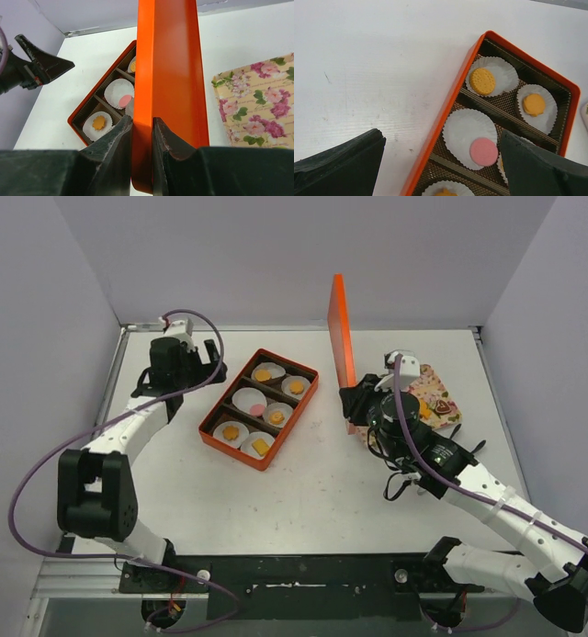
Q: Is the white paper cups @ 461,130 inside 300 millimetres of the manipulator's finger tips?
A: Yes
